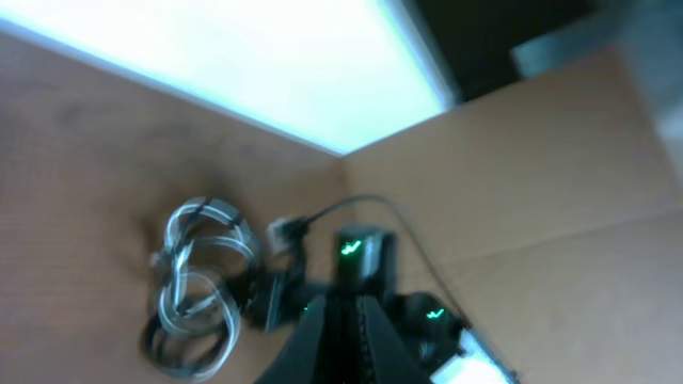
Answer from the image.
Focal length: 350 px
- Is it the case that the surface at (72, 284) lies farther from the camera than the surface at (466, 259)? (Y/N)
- N.
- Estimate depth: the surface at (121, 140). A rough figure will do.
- About 48 centimetres.
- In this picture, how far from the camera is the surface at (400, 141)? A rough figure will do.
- About 105 centimetres.
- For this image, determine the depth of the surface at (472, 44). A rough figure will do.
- About 81 centimetres.
